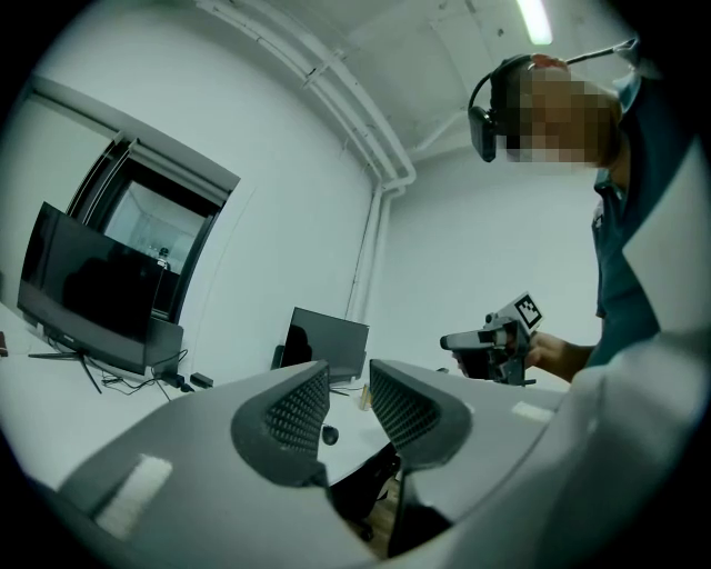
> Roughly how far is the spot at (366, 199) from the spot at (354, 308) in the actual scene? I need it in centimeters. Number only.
113.8
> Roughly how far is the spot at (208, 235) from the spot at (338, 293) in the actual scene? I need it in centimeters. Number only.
97.9
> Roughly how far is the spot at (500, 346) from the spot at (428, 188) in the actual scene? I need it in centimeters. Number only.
193.7
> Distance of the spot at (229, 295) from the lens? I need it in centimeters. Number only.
71.1
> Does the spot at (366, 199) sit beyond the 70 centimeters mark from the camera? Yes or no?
yes
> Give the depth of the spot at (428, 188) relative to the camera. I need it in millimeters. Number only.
1655
